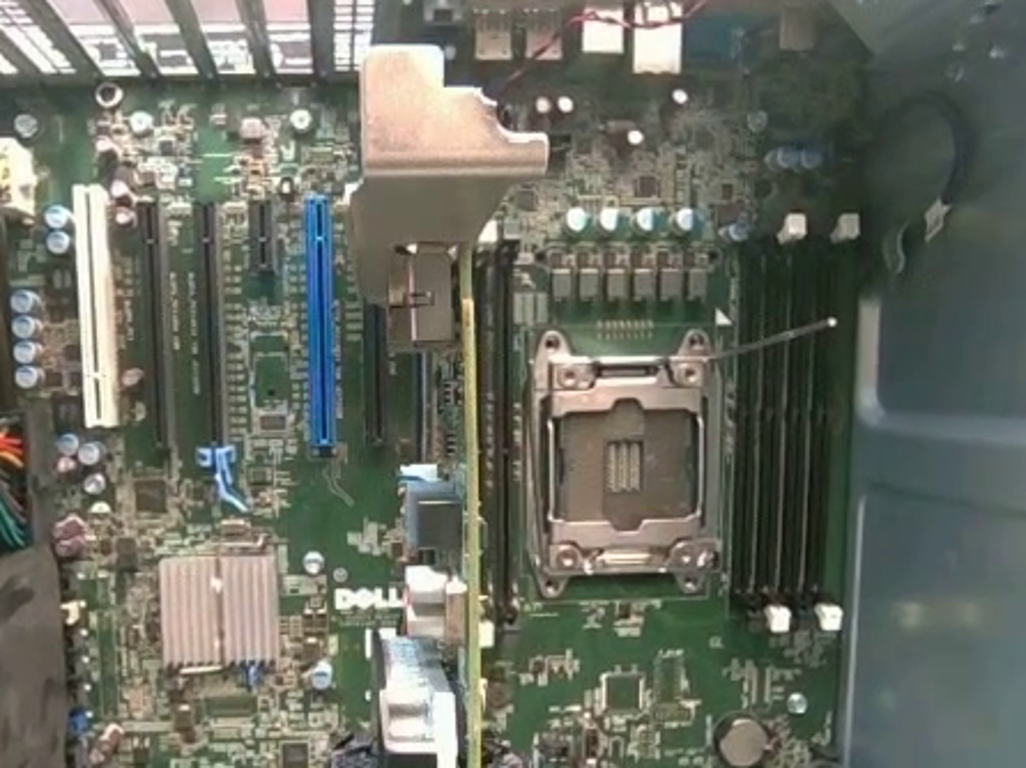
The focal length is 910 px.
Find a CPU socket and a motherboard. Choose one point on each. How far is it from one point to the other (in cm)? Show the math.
CPU socket: pixel (624, 428), depth ≈ 34.6 cm
Motherboard: pixel (256, 486), depth ≈ 34.6 cm
Offset in the image plane ≈ 14.2 cm
Depth offset = 34.6 − 34.6 = 0.0 cm
Straight-line distance = √(offset in the image plane² + depth offset²) = √(14.2² + 0.0²) = 14.2 cm
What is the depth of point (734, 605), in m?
0.359
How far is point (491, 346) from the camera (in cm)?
34.1
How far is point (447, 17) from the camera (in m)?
0.306
